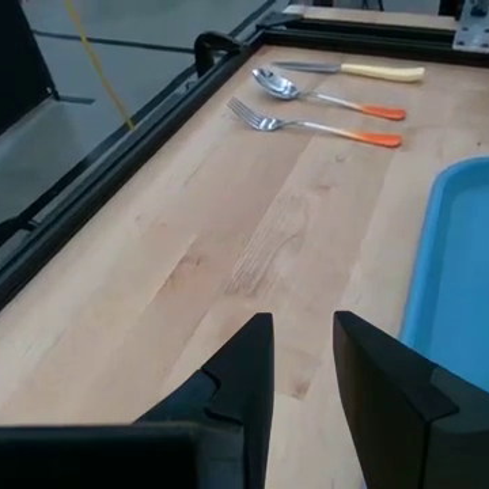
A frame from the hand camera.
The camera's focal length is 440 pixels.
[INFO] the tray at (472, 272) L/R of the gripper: right
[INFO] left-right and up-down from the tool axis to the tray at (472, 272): 16.2 centimeters to the right and 8.3 centimeters down
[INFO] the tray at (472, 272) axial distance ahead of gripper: 23.0 centimeters
